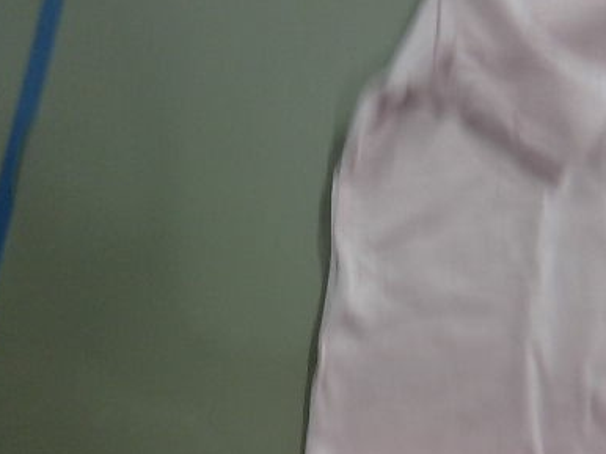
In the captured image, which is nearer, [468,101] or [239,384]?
[239,384]

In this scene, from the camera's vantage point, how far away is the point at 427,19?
1.207ft

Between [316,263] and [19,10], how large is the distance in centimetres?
18.8

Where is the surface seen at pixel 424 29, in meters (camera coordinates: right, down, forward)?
(0.060, -0.097, 0.366)

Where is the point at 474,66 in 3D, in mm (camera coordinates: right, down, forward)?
(84, -78, 362)

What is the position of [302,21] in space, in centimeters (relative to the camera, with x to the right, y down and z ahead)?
(0.0, -10.1, 36.9)

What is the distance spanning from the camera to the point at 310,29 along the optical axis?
0.37m

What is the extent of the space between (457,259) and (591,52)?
124mm

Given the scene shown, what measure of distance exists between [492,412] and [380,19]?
0.650 feet

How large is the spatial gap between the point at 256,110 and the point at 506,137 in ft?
0.40

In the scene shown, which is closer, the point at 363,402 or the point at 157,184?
the point at 363,402

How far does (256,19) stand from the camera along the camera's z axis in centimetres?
36.9

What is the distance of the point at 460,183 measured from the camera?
35.3 cm

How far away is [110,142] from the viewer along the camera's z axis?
1.166ft

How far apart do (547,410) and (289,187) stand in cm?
16.0

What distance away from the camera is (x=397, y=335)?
337mm

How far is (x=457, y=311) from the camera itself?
1.117ft

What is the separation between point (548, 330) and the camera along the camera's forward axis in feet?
1.11

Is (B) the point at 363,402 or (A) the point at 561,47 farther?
(A) the point at 561,47

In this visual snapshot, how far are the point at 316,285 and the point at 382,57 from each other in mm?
117

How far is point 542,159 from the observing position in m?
0.35
